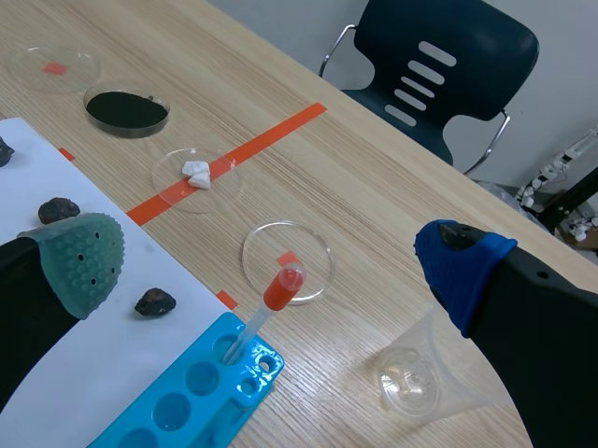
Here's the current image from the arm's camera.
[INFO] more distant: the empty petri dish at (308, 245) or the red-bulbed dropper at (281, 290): the empty petri dish
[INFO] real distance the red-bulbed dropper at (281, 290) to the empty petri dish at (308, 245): 8.4 inches
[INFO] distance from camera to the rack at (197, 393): 7.9 inches
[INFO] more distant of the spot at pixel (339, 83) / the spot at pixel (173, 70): the spot at pixel (339, 83)
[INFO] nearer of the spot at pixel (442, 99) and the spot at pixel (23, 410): the spot at pixel (23, 410)
